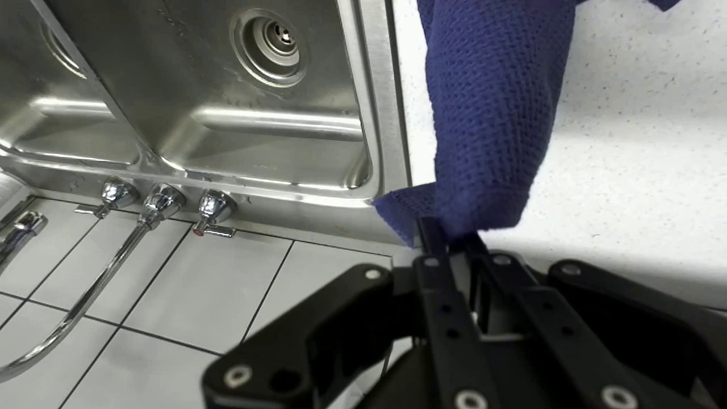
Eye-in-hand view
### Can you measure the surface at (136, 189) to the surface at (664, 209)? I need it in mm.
778 millimetres

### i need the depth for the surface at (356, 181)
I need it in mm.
541 millimetres

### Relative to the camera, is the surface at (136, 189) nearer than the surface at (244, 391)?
No

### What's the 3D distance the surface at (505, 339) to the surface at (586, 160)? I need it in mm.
357 millimetres

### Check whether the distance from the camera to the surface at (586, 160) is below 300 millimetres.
No

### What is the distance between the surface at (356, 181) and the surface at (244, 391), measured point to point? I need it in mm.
465 millimetres

